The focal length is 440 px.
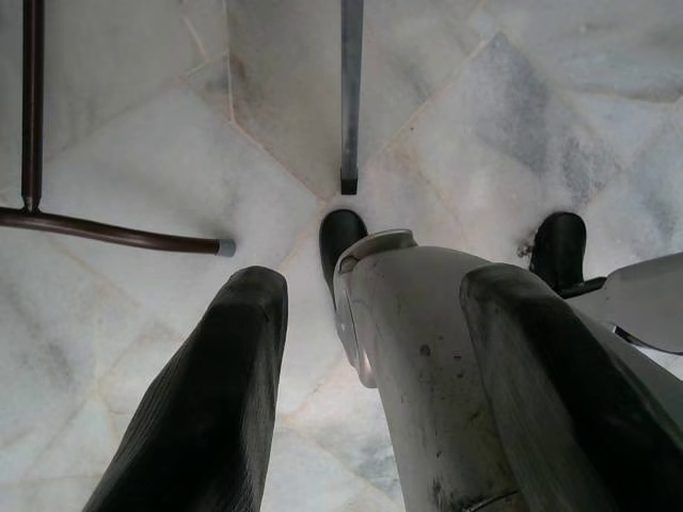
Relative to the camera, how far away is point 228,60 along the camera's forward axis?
586 mm

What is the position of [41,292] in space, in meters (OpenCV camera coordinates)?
(-0.440, 0.056, 0.620)

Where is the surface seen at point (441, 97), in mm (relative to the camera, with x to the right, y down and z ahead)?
(133, -219, 605)

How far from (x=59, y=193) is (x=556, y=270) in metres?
0.71

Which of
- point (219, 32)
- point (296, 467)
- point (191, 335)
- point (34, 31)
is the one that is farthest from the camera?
point (296, 467)

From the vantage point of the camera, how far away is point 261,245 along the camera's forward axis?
0.62 m

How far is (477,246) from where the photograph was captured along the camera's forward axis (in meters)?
0.63

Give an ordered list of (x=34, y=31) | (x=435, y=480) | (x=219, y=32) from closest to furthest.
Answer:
(x=435, y=480), (x=34, y=31), (x=219, y=32)

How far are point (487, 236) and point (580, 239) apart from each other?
132 mm

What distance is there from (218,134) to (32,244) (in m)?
0.31

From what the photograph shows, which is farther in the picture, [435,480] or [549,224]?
[549,224]

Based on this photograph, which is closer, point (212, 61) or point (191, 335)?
point (191, 335)

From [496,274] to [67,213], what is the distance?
671mm

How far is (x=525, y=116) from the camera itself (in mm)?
613

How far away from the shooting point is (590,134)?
0.62 meters

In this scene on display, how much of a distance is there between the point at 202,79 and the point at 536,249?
0.53m

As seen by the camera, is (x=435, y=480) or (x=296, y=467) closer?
(x=435, y=480)

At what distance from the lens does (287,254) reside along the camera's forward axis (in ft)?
2.04

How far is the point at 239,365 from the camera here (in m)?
0.06

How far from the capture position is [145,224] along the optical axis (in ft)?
2.00

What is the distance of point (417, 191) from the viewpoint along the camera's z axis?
2.033 feet

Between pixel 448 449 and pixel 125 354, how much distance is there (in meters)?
0.65

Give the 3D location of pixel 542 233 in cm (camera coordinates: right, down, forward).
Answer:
(28.7, -3.1, 63.1)
